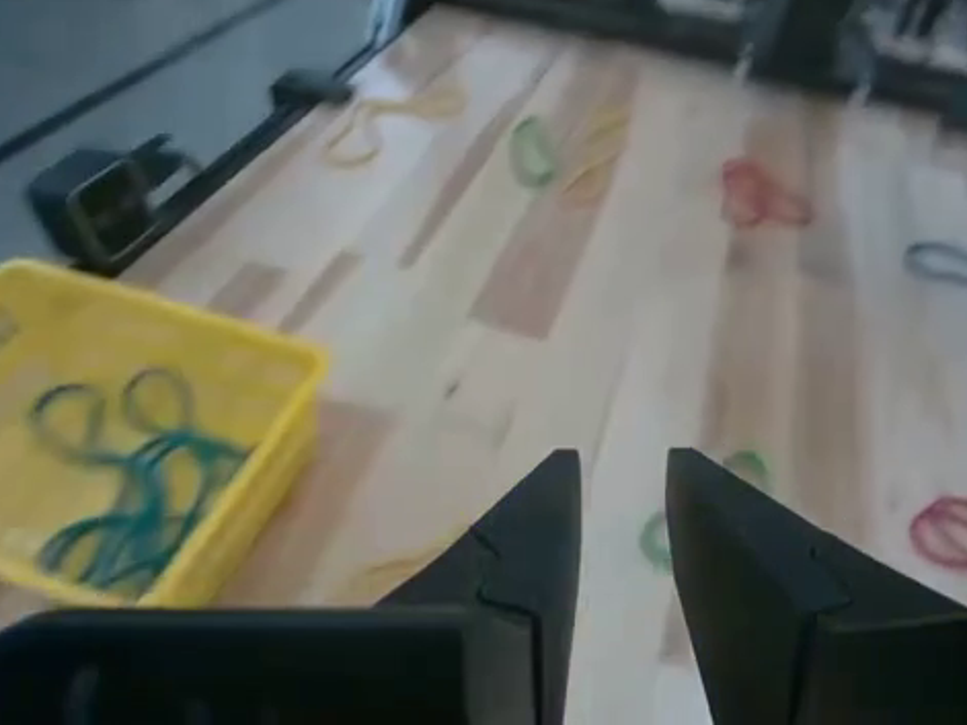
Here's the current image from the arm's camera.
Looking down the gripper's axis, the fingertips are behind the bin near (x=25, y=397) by 6.6 in.
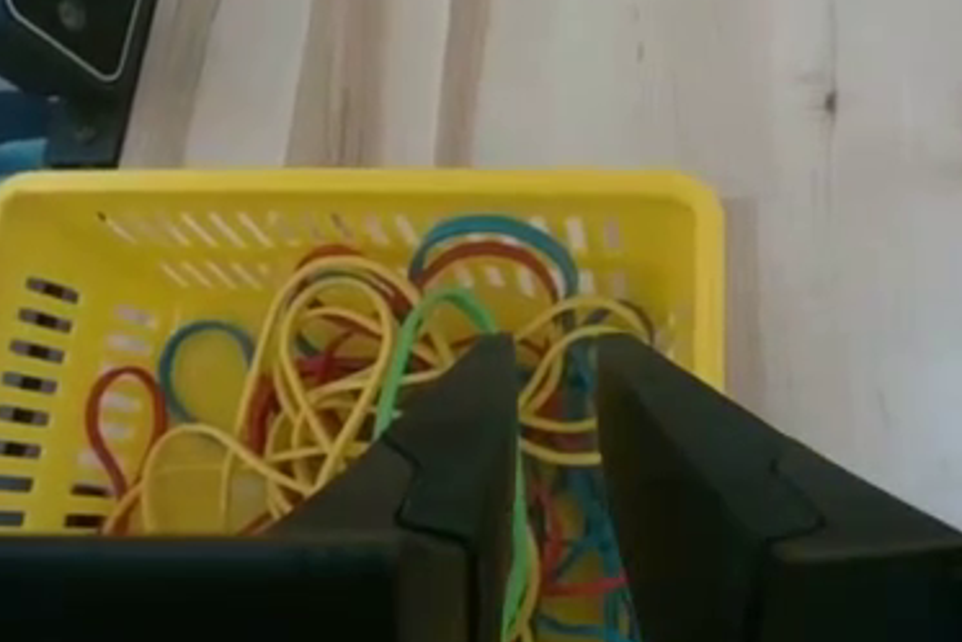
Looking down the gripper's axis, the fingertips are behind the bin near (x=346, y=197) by 2.3 in.
